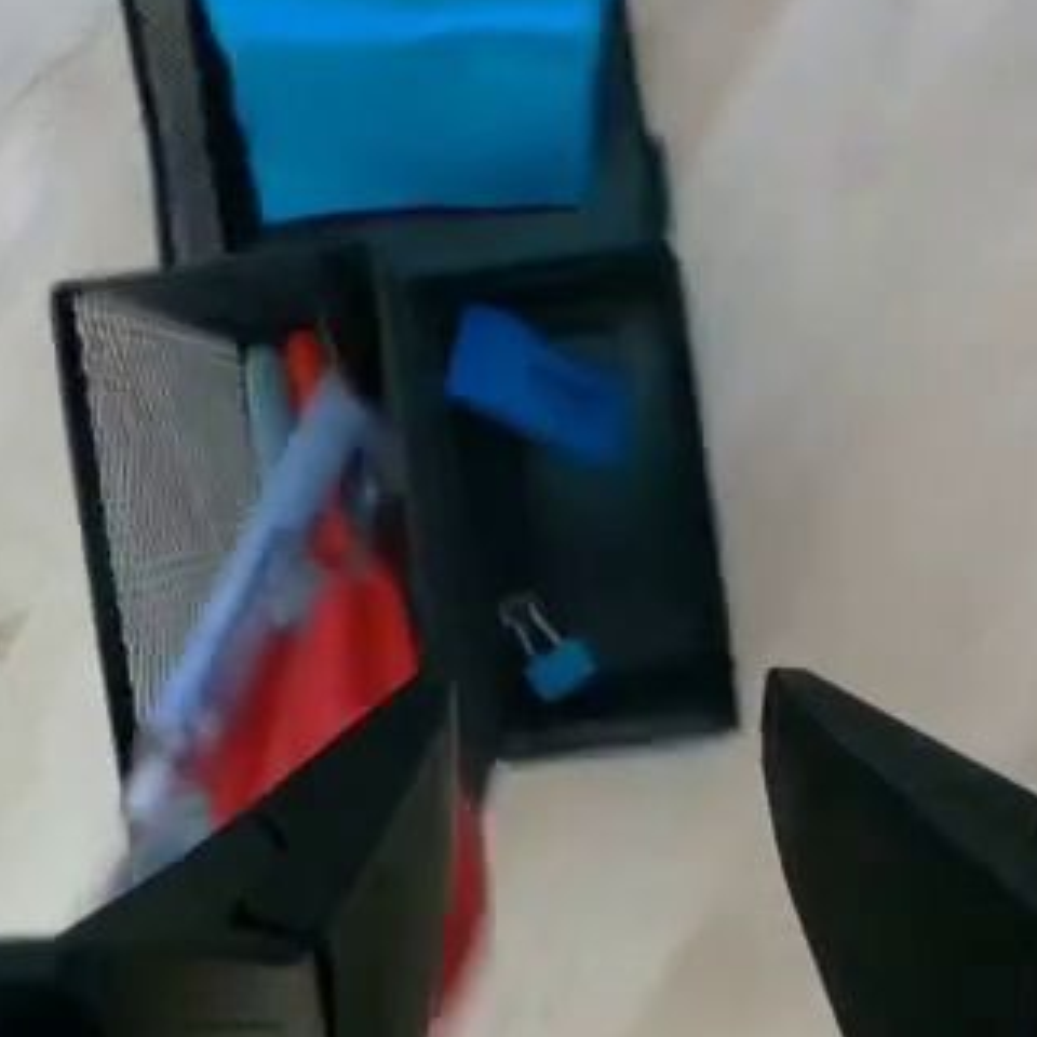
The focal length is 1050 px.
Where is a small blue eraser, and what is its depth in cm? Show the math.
Position in the image: (536, 384)
Opposite edges: (519, 431), (560, 350)
Apparent size = sqrt((560 - 519)^2 + (431 - 350)^2) = 91 px
Physical size: about 2.1 cm
Depth = focal length * physical size / apparent size = 1050 * 2.1 / 91 = 24.2 cm
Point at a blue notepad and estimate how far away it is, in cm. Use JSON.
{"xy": [400, 59], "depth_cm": 20.3}
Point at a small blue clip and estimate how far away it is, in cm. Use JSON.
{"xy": [549, 649], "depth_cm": 25.5}
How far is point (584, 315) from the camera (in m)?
0.251
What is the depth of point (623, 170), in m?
0.247
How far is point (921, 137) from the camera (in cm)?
24.5
